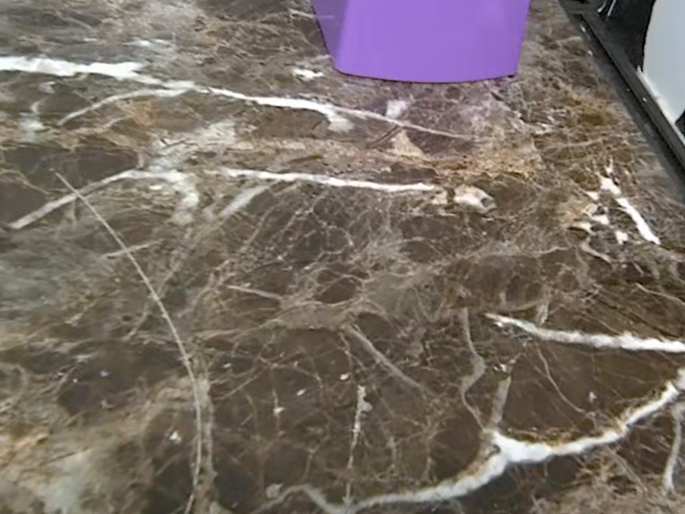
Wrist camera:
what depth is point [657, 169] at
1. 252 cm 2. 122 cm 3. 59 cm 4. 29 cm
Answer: 4
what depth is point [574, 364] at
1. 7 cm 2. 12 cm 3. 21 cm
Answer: 3
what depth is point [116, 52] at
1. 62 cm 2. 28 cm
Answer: 2
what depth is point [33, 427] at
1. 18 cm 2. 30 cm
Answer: 1
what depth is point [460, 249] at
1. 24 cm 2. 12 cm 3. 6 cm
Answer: 1
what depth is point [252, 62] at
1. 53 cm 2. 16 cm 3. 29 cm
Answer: 3
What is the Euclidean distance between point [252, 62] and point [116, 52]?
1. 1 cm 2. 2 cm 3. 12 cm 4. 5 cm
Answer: 4
